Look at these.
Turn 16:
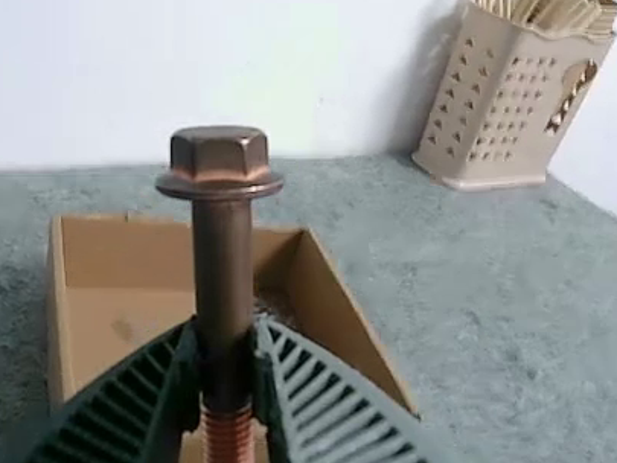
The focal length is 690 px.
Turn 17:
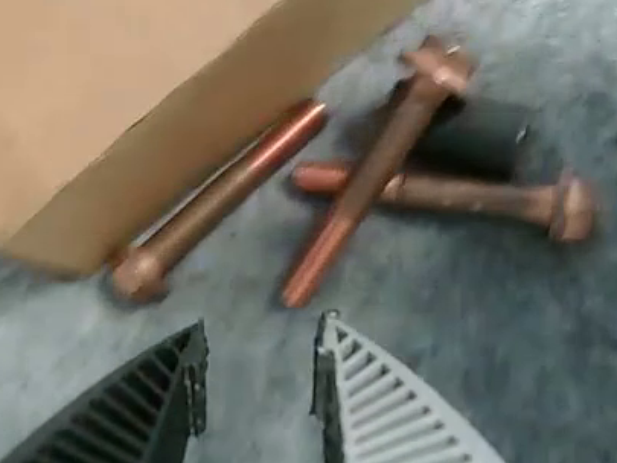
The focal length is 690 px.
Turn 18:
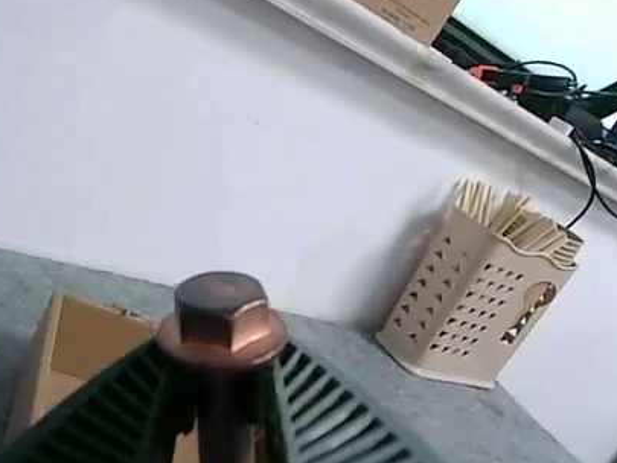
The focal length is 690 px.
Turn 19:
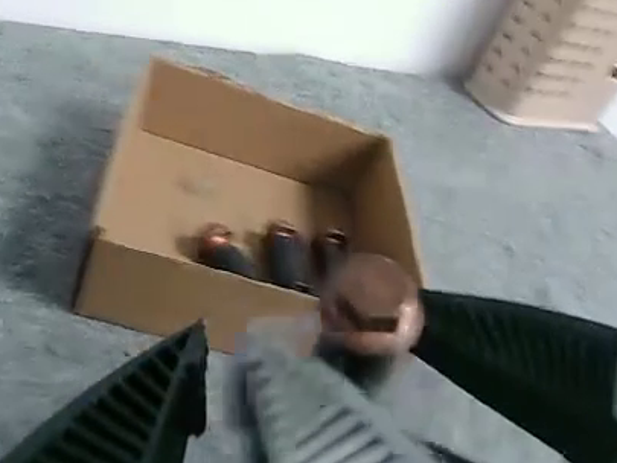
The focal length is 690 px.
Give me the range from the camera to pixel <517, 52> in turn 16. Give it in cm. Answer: 61.8
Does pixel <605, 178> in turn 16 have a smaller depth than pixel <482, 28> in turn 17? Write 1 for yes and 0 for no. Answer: 0
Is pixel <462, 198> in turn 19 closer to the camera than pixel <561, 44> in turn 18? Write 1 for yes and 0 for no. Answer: 1
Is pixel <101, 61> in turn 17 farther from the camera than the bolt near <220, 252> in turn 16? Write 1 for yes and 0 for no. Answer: 1
